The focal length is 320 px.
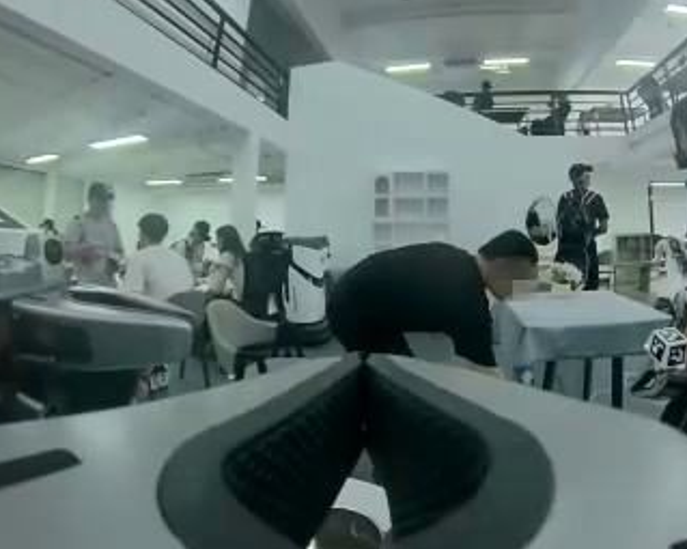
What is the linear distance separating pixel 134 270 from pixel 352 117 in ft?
11.581

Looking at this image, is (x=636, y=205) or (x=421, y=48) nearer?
(x=636, y=205)

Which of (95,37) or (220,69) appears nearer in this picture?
(95,37)

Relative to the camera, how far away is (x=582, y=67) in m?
5.822

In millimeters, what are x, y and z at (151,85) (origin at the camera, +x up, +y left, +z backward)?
(1777, 1961, -2618)

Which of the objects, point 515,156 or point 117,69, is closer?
point 117,69

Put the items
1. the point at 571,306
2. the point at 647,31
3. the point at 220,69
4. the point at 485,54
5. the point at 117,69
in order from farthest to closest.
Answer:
1. the point at 485,54
2. the point at 647,31
3. the point at 220,69
4. the point at 117,69
5. the point at 571,306

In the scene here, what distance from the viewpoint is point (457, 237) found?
4.054m

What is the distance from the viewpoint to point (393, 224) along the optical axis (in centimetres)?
425.7

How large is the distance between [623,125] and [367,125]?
5.330 metres

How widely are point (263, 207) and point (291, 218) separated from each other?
1.663 metres

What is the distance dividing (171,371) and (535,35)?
9280mm

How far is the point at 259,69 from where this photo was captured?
13.978 ft

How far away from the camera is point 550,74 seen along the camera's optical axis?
22.359ft

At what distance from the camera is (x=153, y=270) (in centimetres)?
213.9

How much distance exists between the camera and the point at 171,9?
2.559m

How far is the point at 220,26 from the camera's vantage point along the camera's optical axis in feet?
10.287

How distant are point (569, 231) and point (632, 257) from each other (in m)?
5.225

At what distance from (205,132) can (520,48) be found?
7676 mm

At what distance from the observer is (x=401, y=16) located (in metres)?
5.360

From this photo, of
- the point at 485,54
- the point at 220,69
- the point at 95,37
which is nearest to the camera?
the point at 95,37

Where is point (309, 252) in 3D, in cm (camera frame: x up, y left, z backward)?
(23.4, 38.9, -367.9)

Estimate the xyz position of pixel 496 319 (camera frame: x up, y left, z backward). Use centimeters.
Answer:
(-33.4, -101.5, -210.3)
